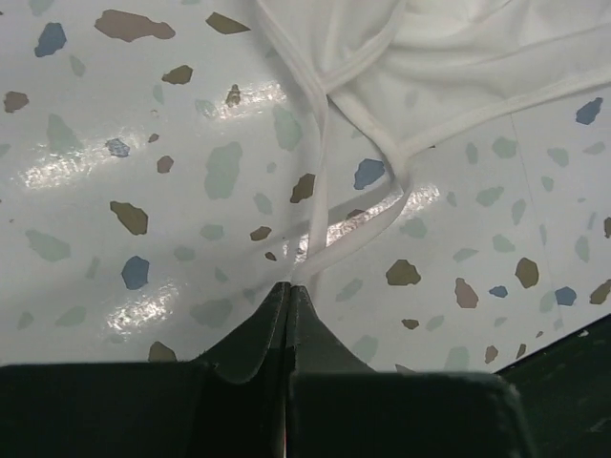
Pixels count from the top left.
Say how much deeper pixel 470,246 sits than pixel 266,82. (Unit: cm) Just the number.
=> 3.2
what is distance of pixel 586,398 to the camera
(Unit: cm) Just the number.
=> 23.0
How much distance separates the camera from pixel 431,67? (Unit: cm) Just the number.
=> 18.5
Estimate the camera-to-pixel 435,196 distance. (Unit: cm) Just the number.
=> 19.6
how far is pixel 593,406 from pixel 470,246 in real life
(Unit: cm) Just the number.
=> 13.9
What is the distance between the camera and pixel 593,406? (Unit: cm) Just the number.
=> 23.2
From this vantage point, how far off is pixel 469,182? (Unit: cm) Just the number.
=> 19.9
